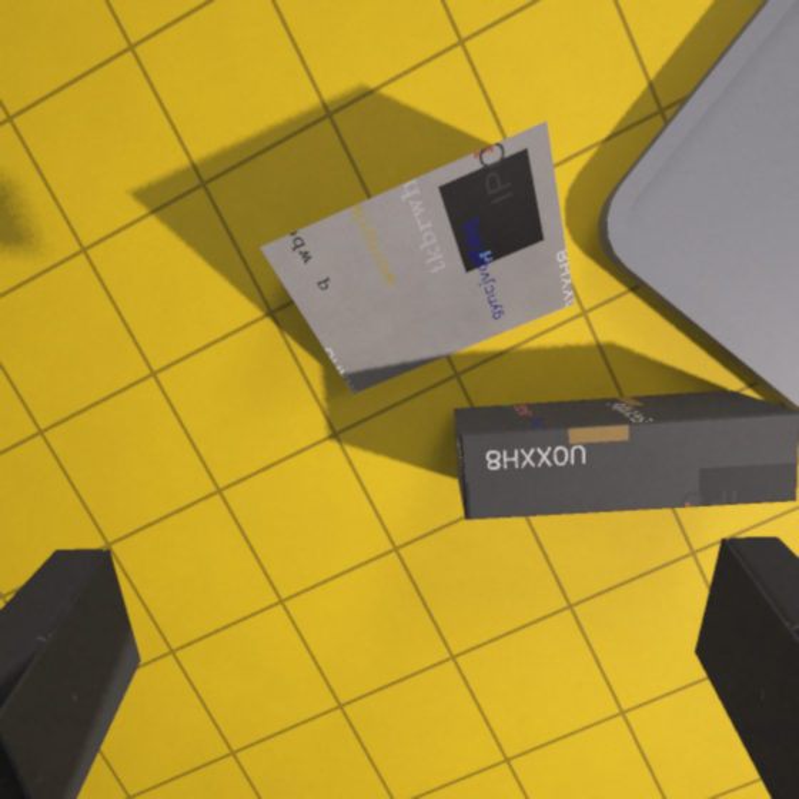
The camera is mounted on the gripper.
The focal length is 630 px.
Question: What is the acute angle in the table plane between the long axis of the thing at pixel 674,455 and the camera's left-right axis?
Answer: 4°

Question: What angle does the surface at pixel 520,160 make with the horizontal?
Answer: 42°

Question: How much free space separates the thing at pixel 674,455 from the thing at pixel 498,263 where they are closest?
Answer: 0.020 metres

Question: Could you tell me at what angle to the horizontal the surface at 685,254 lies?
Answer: 0°

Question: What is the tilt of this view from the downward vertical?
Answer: 10°

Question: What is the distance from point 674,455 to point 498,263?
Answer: 0.087 metres

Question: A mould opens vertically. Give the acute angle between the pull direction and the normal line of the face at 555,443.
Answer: 0°

